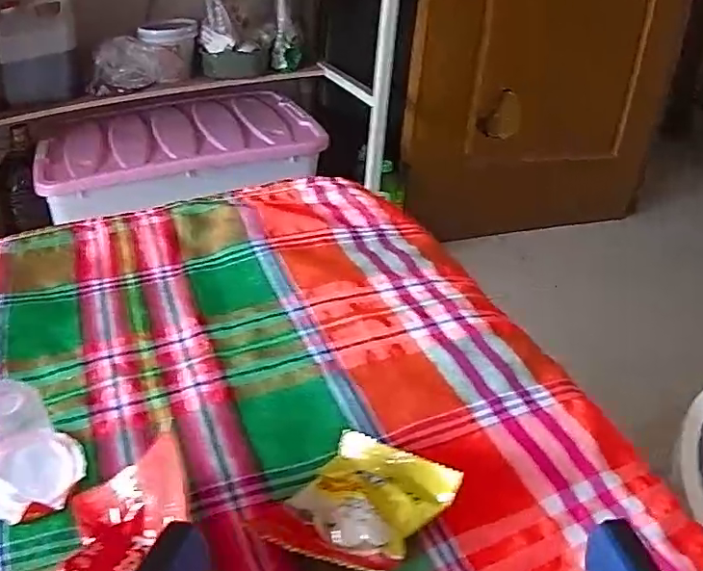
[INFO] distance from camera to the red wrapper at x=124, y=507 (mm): 196
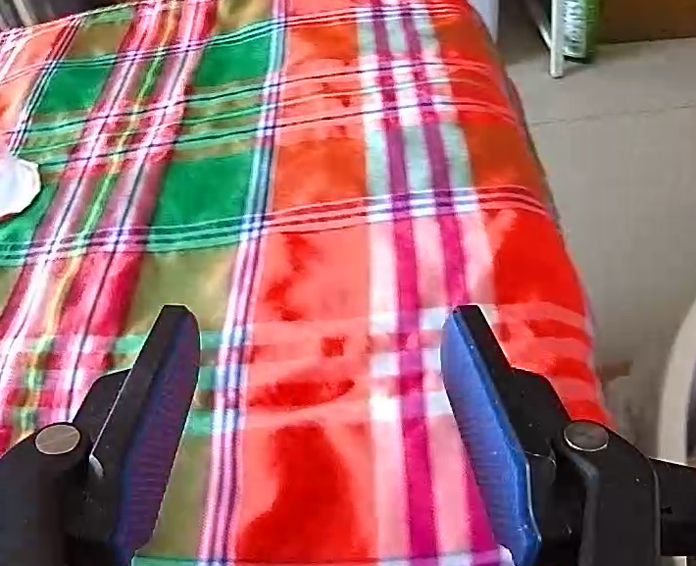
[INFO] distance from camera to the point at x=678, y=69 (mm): 1045
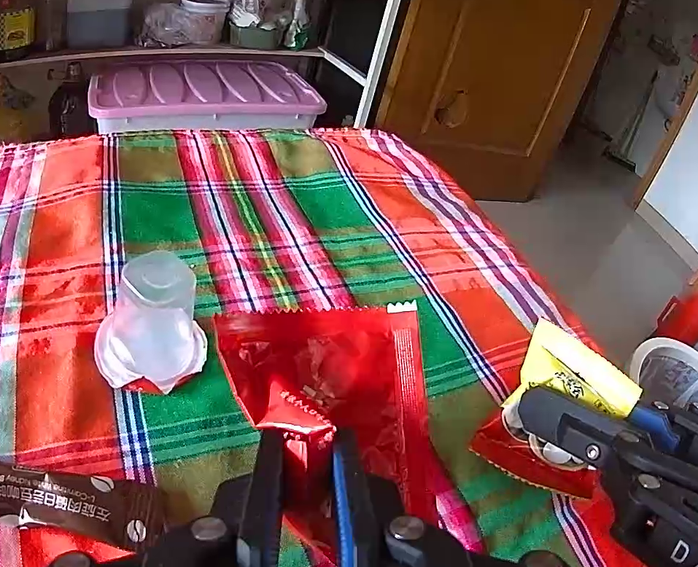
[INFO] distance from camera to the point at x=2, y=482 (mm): 101
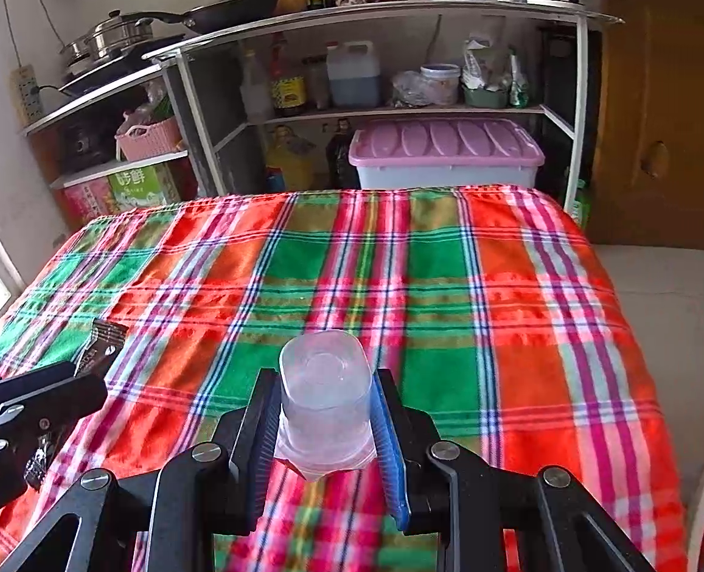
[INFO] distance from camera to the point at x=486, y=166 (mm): 878
